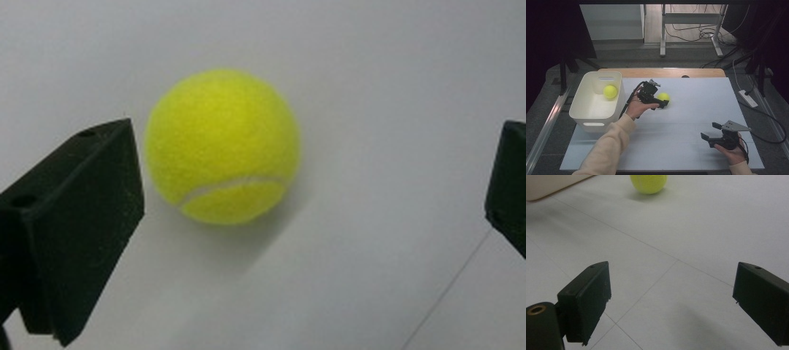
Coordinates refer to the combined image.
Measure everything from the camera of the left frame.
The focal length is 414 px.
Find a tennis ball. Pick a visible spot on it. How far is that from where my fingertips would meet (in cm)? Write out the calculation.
Where the fingertips would meet: pixel (306, 158), depth ≈ 10.8 cm
Tennis ball: pixel (223, 147), depth ≈ 15.1 cm
Ahead = object depth − fingertip depth = 15.1 − 10.8 = 4.3 cm
Right of the fingertips ≈ -2.9 cm
Down from the fingertips ≈ -0.6 cm
Straight-line distance = √(ahead² + right² + down²) = √(4.3² + (-2.9)² + (-0.6)²) = 5.2 cm
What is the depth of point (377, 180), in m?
0.220
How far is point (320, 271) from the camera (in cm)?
19.8
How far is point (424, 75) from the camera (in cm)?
25.1
